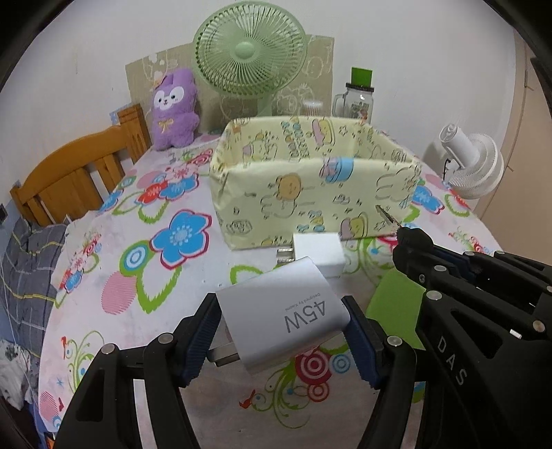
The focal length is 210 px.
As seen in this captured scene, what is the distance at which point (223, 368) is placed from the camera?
142 millimetres

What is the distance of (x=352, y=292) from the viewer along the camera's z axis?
186 millimetres

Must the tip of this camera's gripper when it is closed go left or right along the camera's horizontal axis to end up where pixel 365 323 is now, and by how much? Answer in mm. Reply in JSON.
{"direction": "right", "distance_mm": 39}

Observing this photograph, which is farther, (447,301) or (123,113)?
(123,113)

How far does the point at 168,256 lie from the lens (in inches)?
8.73

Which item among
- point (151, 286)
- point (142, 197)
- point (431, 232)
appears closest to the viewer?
point (151, 286)

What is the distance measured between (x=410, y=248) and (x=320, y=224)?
0.321 ft

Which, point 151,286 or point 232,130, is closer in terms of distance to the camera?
point 151,286

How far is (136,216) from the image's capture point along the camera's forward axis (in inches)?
10.91

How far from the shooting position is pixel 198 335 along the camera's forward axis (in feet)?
0.259

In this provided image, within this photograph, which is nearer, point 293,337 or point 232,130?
point 293,337

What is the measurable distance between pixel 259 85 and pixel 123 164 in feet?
1.780

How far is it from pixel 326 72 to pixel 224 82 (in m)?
0.335

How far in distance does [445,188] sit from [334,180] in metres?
0.334

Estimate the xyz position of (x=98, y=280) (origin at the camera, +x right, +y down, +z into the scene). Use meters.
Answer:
(-0.229, 0.049, 0.195)

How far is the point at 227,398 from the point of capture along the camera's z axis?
0.125 m

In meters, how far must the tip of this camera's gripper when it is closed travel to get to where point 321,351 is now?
0.066

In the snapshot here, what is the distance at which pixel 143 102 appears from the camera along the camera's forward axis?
1.403 ft

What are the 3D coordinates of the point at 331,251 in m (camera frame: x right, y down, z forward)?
(0.049, 0.010, 0.189)

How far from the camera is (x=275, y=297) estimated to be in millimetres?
100

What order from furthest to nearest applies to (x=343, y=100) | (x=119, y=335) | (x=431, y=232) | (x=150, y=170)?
(x=343, y=100)
(x=150, y=170)
(x=431, y=232)
(x=119, y=335)

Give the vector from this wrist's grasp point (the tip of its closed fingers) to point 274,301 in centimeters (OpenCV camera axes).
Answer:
(-0.2, -0.6, -3.2)

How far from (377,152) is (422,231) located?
15.8 cm

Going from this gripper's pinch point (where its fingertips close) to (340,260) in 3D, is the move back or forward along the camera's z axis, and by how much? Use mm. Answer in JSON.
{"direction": "forward", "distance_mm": 52}

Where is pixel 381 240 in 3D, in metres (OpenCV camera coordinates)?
(0.122, -0.001, 0.230)

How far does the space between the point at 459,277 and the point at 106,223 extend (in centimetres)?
43.2

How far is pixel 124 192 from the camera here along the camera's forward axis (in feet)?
1.099
